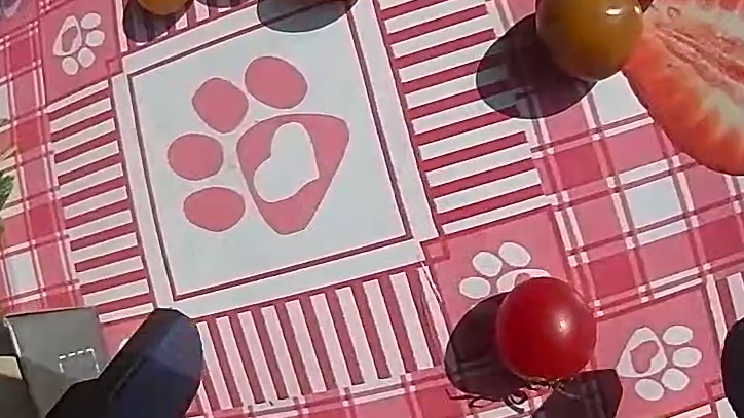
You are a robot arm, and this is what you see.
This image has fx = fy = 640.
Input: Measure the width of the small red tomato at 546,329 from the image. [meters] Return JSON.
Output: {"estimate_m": 0.021}
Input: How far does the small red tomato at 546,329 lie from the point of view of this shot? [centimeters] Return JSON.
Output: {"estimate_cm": 12.4}
